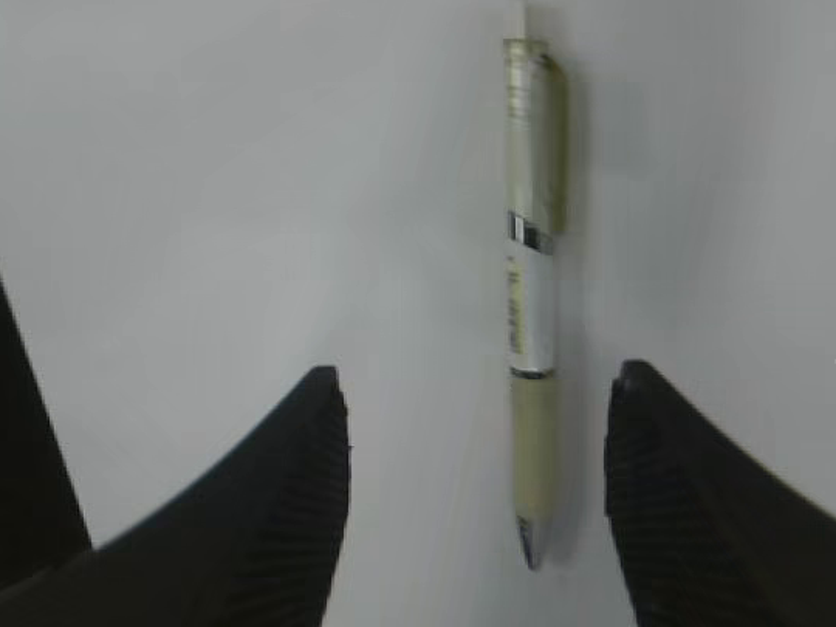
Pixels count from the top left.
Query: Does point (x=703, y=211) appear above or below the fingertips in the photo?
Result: Above
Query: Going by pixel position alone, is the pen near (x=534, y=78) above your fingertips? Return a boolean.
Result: True
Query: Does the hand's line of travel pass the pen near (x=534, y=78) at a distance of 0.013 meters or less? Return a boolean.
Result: False
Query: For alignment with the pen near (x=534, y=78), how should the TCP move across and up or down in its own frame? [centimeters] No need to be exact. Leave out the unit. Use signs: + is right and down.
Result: 2, -3
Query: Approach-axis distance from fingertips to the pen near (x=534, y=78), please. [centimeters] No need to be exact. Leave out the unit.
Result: 9
